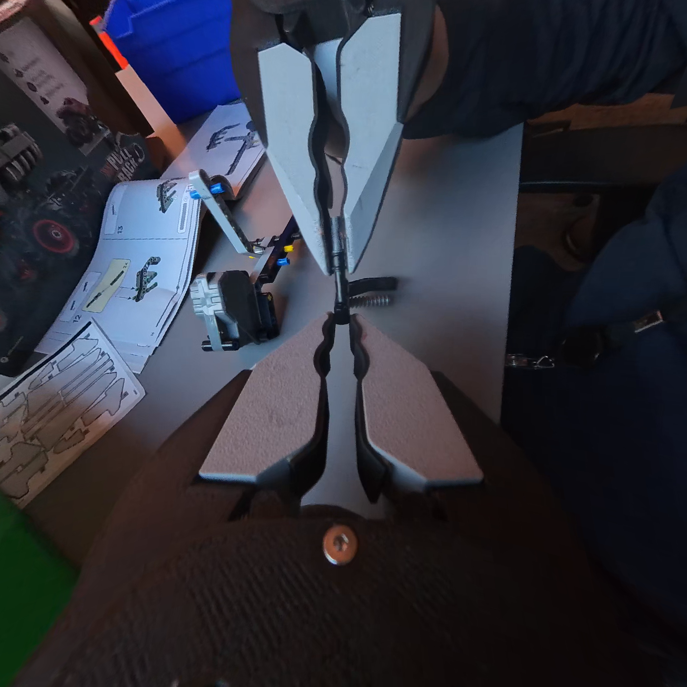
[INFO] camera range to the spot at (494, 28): 20.0 centimeters.
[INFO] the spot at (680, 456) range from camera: 15.3 centimeters.
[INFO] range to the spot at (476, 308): 18.4 centimeters.
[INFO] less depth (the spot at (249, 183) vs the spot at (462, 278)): The spot at (462, 278).
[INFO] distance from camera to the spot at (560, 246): 104.1 centimeters.
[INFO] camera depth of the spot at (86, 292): 26.8 centimeters.
